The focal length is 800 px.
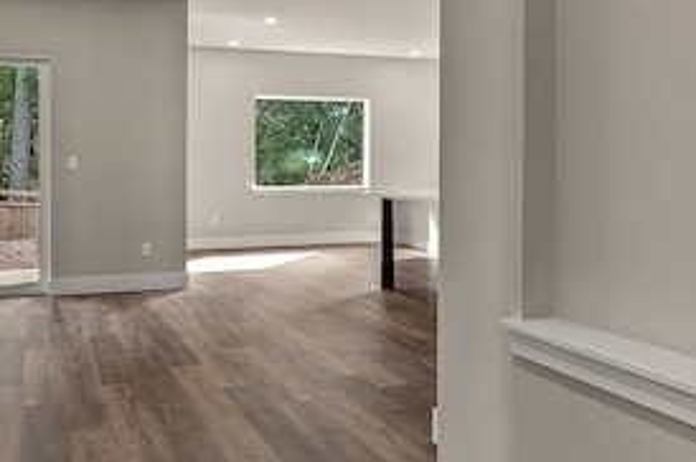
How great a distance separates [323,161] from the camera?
10689 mm

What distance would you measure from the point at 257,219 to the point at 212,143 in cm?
113

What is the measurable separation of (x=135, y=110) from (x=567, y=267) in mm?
5664

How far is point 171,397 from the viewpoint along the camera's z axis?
12.6 ft

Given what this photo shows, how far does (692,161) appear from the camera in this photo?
4.60 feet

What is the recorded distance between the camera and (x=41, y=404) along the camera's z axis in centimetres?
376

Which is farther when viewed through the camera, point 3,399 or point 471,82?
point 3,399

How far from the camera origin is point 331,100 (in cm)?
1056

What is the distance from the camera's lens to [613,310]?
1.62 metres

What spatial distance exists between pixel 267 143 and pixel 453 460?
855 cm

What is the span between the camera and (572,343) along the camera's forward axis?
1574mm

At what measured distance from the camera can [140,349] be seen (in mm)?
4829

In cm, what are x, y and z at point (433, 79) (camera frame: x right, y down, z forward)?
(118, -207, 1086)

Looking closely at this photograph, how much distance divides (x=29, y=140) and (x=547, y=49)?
572 centimetres

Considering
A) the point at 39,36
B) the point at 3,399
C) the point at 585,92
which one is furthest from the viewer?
the point at 39,36

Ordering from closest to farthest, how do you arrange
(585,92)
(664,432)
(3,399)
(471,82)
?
(664,432) → (585,92) → (471,82) → (3,399)

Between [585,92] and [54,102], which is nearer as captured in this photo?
[585,92]

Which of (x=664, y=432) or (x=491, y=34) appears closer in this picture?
(x=664, y=432)

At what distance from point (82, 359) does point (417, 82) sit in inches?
284

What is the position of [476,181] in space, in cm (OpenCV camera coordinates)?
(32, -12, 197)

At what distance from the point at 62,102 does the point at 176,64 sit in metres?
0.99

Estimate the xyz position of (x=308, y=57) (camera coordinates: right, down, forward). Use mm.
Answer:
(-493, -2254, 10340)

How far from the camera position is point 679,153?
4.69 feet
